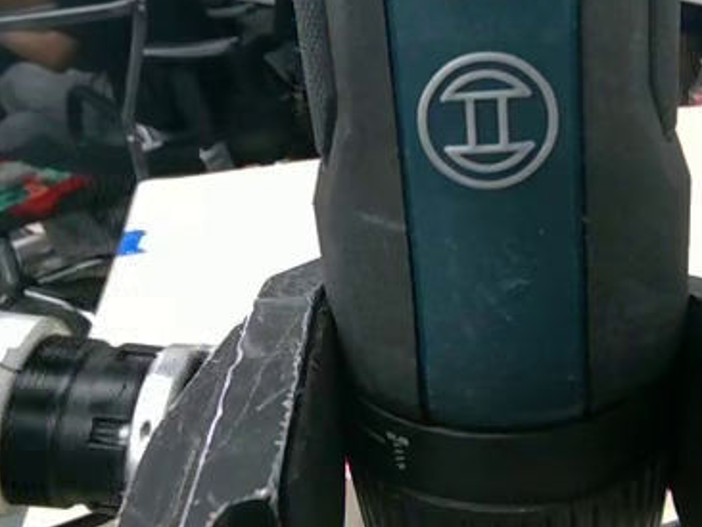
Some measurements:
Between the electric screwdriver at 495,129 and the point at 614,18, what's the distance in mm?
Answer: 13 mm.
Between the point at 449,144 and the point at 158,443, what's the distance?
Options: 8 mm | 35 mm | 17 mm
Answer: 35 mm
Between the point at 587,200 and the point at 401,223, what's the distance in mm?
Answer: 16 mm.
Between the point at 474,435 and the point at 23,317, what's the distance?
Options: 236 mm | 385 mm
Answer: 236 mm
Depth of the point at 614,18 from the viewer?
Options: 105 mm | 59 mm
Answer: 59 mm
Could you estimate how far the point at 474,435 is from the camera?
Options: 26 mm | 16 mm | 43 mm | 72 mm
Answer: 72 mm
